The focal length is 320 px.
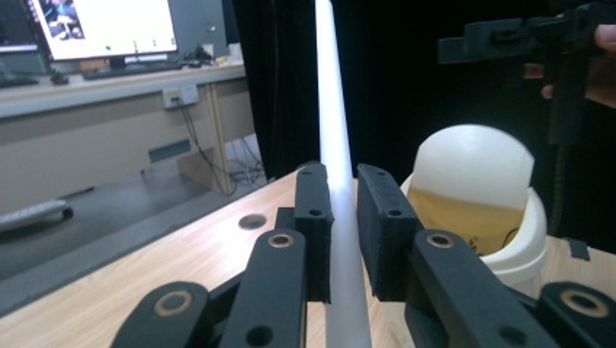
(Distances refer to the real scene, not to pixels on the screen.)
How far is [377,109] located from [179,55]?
1315 millimetres

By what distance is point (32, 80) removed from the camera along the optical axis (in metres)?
1.297

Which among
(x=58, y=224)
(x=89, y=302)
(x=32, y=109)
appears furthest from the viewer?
(x=58, y=224)

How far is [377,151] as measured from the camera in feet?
3.826

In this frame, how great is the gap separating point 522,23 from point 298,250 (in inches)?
10.86

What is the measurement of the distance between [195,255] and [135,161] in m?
1.157

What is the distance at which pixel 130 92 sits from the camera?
1.326 meters

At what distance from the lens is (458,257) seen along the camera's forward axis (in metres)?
0.064

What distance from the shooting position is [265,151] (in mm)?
1673

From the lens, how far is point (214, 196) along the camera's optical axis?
1844 mm

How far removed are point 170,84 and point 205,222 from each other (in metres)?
1.105

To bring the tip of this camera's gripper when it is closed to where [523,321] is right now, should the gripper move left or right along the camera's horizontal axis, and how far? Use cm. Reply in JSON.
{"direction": "right", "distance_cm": 2.4}

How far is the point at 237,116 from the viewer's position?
175.5cm

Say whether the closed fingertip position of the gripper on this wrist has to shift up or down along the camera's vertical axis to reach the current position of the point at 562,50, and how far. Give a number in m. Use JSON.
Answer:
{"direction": "up", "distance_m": 0.111}

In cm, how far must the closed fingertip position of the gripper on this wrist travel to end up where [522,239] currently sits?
21.0

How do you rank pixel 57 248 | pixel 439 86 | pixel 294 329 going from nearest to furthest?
1. pixel 294 329
2. pixel 439 86
3. pixel 57 248

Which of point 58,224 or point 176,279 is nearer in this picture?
point 176,279

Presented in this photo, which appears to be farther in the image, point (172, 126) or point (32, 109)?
point (172, 126)

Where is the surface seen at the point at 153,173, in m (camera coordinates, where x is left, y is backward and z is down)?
(1.068, -2.166, -0.007)

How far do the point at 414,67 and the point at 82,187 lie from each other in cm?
138.2

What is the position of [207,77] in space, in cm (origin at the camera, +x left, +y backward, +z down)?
(50.3, -156.3, -48.2)

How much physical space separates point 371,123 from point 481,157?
0.899m

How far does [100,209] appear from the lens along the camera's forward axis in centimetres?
174.9

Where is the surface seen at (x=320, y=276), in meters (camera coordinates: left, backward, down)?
(-0.003, -0.081, 0.026)

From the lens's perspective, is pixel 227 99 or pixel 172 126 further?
pixel 227 99

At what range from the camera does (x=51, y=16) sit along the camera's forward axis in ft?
4.274

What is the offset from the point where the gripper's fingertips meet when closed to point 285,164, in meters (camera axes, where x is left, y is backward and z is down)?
(0.130, -1.555, -0.059)
